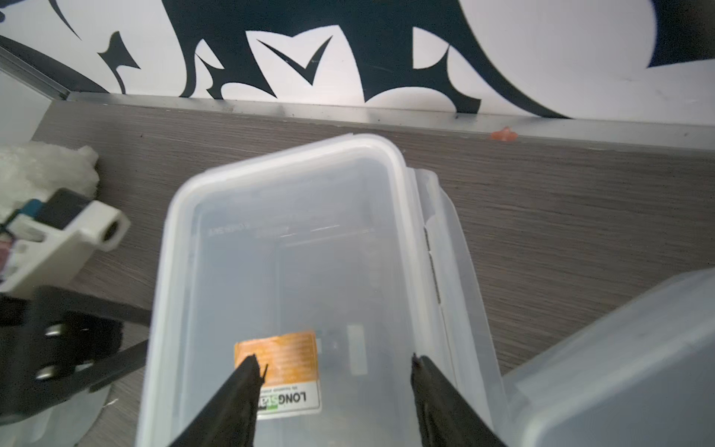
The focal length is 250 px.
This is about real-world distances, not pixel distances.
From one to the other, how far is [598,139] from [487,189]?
0.10m

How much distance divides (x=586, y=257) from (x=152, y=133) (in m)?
0.52

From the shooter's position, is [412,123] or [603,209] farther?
[412,123]

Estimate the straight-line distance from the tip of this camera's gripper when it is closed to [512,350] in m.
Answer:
0.15

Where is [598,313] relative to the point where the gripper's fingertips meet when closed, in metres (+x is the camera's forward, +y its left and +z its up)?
(0.078, -0.175, -0.006)

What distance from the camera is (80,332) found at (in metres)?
0.16

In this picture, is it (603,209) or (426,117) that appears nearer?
(603,209)

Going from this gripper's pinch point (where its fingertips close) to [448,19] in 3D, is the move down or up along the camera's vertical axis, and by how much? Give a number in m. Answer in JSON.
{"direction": "up", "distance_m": 0.196}

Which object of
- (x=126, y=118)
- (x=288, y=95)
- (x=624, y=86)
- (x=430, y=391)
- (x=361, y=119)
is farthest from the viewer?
(x=126, y=118)

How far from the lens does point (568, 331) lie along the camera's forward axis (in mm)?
175

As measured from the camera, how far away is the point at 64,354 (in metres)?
0.15

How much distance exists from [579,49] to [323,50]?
20.6cm

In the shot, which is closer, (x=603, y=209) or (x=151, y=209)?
(x=603, y=209)

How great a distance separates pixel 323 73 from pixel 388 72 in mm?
73

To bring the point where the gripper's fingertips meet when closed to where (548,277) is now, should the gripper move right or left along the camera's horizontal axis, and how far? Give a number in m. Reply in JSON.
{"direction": "right", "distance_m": 0.152}

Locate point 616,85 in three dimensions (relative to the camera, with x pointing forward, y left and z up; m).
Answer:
(0.189, -0.205, 0.099)

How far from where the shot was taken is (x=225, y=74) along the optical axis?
324 mm

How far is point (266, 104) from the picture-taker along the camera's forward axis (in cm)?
34.4

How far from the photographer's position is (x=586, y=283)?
18.0 centimetres

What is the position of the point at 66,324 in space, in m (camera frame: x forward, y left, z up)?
(0.153, 0.171, -0.056)

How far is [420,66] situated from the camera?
22.9 cm

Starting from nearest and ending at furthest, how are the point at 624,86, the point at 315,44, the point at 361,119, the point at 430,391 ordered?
the point at 430,391, the point at 624,86, the point at 315,44, the point at 361,119

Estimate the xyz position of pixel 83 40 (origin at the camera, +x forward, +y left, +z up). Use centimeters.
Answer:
(34.2, 35.7, 23.7)

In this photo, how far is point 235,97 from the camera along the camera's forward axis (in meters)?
0.36

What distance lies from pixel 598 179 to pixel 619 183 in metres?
0.01

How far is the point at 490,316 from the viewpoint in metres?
0.19

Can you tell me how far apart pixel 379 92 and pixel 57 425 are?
49.1cm
